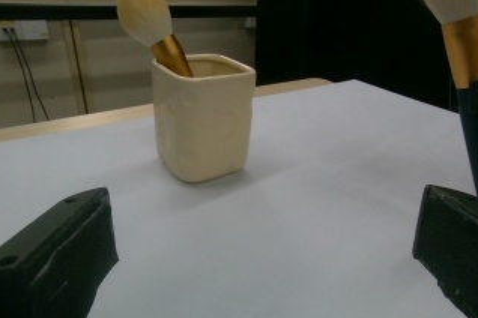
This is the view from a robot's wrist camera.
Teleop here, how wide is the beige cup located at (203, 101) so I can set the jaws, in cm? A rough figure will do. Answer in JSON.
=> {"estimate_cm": 9}
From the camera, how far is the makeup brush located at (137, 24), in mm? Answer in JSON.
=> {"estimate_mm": 279}
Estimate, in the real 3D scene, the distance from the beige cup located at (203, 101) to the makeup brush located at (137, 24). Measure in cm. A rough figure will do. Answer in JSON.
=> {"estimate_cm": 9}
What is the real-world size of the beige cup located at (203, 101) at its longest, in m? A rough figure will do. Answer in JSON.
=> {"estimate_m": 0.13}
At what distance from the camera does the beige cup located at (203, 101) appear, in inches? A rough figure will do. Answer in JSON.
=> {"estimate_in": 11}
